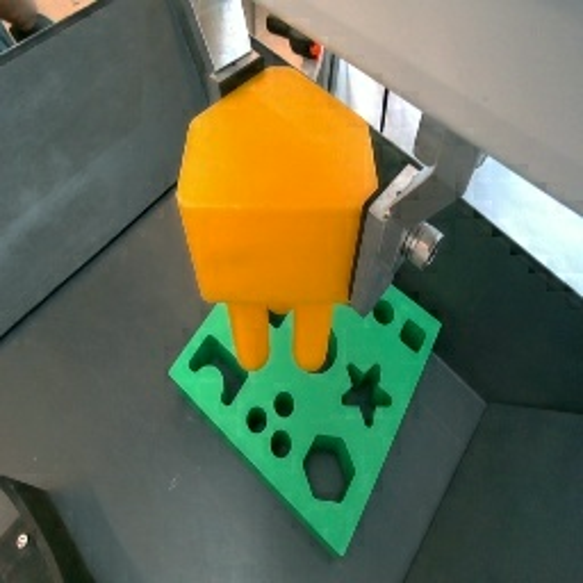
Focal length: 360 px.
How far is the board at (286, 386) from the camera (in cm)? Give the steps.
Actual span ≈ 24.0 cm
Endpoints: (188, 345), (396, 433)
Span in pixels = √((396 − 188)² + (433 − 345)²) = 226 px
Distance = focal length × actual span ÷ span in pixels = 360 × 24.0 ÷ 226 = 38.2 cm
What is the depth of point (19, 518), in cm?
37.3
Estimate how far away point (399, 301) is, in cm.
43.8
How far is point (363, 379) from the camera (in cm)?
41.4
